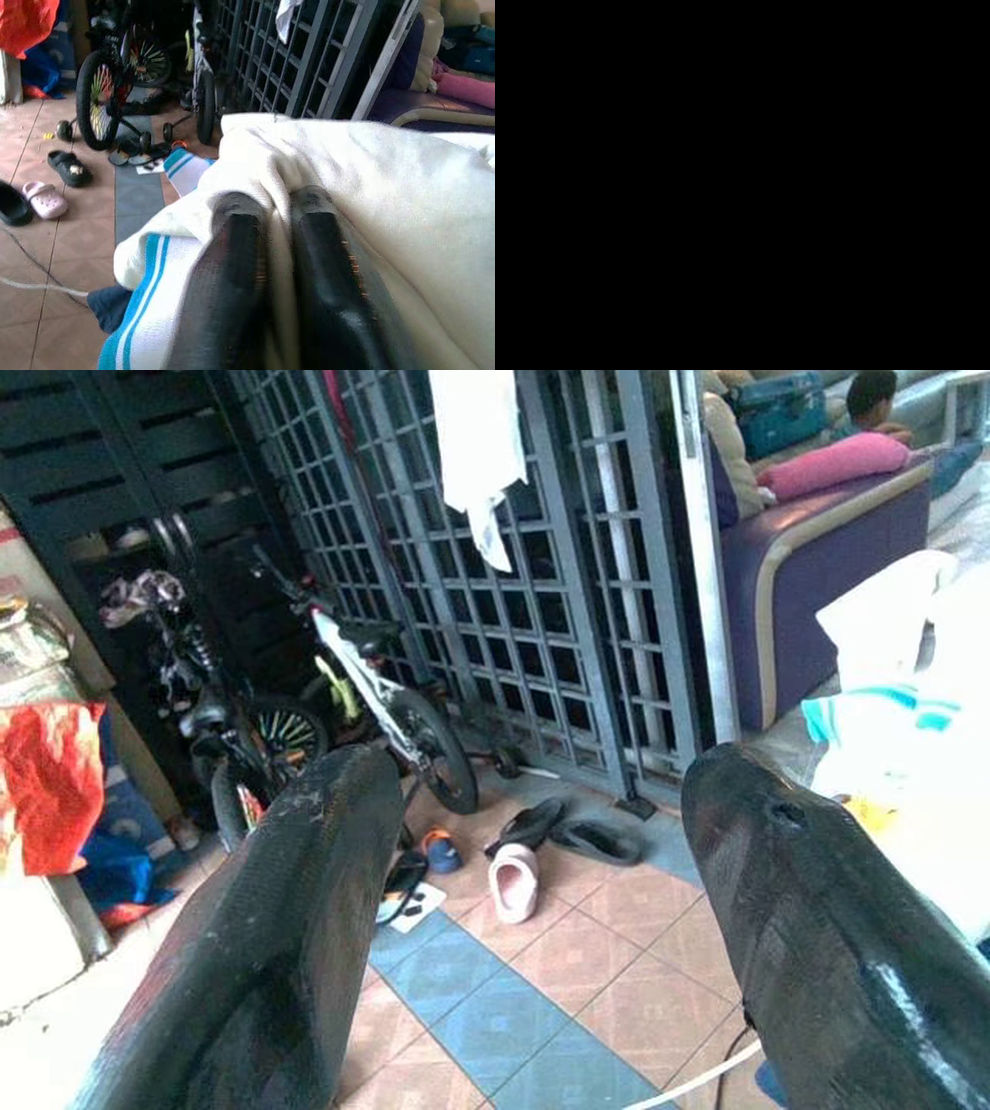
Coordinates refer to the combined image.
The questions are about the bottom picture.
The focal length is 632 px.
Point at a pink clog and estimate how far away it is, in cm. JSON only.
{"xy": [514, 882], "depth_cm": 131.7}
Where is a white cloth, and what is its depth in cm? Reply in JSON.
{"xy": [475, 441], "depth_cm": 121.9}
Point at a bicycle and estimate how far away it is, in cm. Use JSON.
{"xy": [369, 699], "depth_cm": 176.3}
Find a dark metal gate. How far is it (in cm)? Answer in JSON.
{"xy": [511, 571], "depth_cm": 145.0}
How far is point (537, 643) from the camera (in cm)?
148.2
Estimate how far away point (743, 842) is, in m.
0.08
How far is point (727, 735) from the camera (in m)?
1.34
